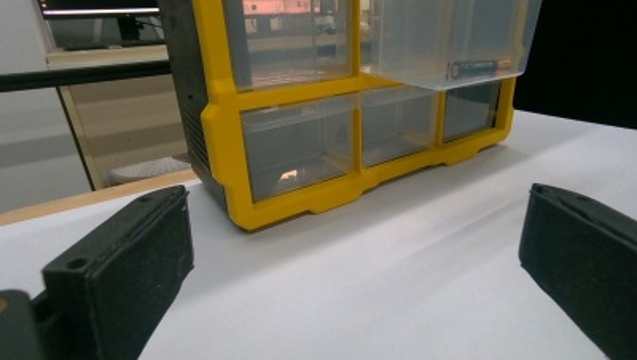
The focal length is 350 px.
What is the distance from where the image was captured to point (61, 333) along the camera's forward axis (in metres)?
0.057

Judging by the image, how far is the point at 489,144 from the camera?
1.485 feet

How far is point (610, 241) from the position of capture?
6.6cm

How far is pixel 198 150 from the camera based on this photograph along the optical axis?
1.105 ft

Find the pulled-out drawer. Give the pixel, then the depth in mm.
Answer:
(449, 34), 241 mm

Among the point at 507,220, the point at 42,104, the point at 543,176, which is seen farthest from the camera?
the point at 42,104

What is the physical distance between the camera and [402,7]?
0.827 feet

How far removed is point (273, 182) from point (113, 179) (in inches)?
46.94

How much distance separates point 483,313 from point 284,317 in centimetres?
12.4

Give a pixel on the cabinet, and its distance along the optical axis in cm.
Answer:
(298,112), 28.8 cm

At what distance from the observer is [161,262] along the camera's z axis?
8.0 cm

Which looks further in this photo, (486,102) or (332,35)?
(486,102)

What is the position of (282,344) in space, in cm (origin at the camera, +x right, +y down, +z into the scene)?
(-2.1, 9.6, 20.2)

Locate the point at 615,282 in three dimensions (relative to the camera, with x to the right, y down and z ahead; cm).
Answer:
(5.6, 1.9, 6.5)

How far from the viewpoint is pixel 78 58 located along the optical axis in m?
1.106

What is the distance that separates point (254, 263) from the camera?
0.888ft

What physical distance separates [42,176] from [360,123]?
1320 millimetres

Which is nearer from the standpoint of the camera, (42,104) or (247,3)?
(247,3)

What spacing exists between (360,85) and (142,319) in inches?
10.88
